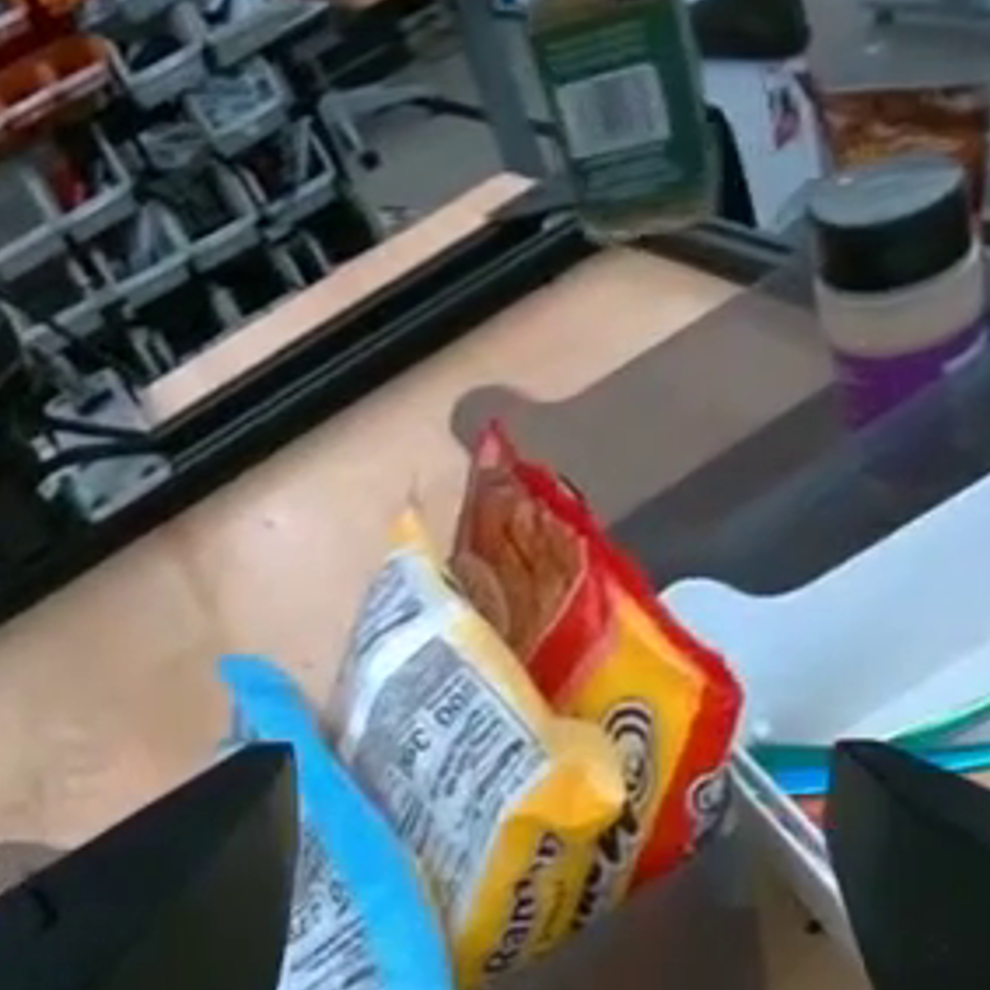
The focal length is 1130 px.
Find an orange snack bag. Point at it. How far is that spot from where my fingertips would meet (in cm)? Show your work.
Where the fingertips would meet: at (559, 784), depth ≈ 10.9 cm
Orange snack bag: at (627, 673), depth ≈ 23.5 cm
Ahead = object depth - fingertip depth = 23.5 - 10.9 = 12.6 cm
Right of the fingertips ≈ 2.6 cm
Down from the fingertips ≈ -0.2 cm
Total distance = √(ahead² + right² + down²) = √(12.6² + 2.6² + (-0.2)²) = 12.9 cm
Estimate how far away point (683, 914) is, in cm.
24.3
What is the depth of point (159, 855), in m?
0.08
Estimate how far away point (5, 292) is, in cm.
202.3
